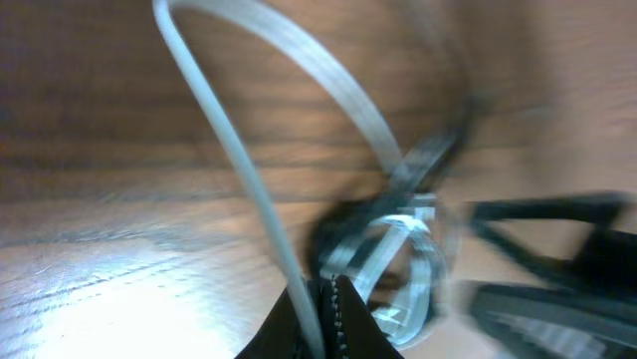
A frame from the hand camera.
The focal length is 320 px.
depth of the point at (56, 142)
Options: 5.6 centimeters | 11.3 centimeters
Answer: 11.3 centimeters
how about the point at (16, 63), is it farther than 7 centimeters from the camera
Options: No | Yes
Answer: Yes
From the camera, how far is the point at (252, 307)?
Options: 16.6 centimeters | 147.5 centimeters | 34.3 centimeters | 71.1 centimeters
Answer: 16.6 centimeters
